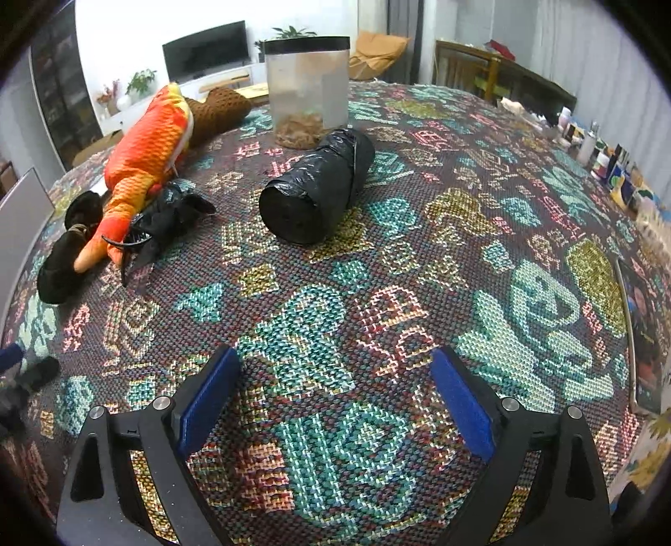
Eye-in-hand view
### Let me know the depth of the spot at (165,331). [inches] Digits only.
4.9

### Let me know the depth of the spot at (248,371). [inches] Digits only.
4.4

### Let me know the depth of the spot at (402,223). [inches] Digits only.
6.7

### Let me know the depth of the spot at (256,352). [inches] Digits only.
4.6

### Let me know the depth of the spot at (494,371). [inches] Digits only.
4.1

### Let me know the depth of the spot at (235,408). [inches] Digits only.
4.0

